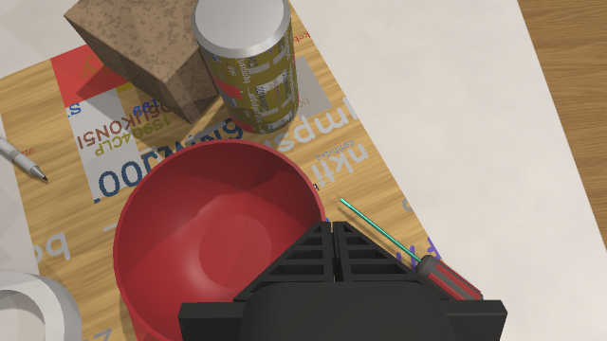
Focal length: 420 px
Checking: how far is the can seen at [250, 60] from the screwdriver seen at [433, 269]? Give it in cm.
Around 20.0 centimeters.
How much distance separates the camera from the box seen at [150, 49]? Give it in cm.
Around 32.6 centimeters.
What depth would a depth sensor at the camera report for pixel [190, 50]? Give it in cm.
Around 32.5 centimeters.
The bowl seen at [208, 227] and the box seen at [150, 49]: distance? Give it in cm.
Around 14.8 centimeters.
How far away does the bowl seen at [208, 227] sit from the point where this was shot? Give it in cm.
Around 34.6 centimeters.
